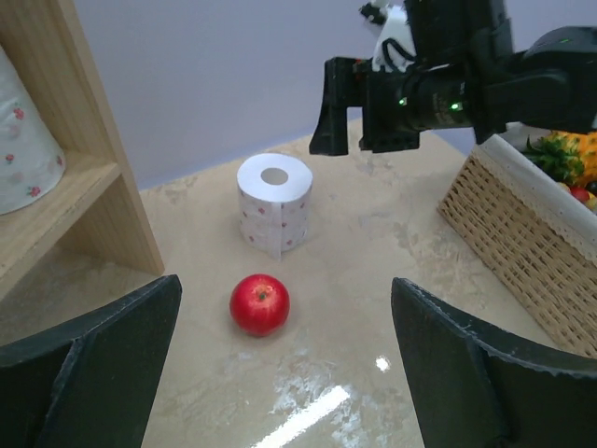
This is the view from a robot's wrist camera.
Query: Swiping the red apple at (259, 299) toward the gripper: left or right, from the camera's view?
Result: Right.
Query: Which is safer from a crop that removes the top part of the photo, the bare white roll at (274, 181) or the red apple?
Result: The red apple.
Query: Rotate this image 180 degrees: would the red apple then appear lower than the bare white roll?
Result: No.
